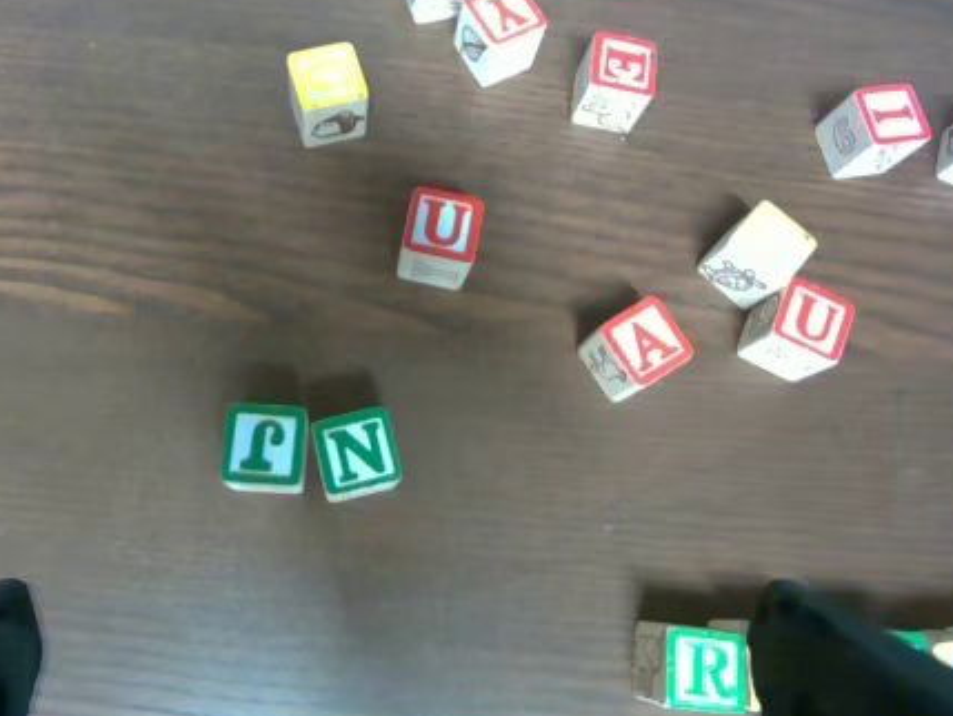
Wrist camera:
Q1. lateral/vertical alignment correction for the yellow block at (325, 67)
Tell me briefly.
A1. Roughly 2.6 centimeters left and 5.1 centimeters up.

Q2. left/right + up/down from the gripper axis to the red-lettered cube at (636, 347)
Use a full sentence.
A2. It's 10.1 centimeters right and 4.9 centimeters down in the gripper's frame.

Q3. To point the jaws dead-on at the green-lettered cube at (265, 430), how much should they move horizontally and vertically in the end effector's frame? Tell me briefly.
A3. Move the gripper 4.5 centimeters left and 6.8 centimeters down.

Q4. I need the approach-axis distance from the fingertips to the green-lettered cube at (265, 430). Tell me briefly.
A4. About 16.3 centimeters along the axis.

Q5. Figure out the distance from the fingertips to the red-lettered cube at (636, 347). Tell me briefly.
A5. Around 22.5 centimeters, I'd say.

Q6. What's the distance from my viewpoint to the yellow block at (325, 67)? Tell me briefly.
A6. That's 31.3 centimeters.

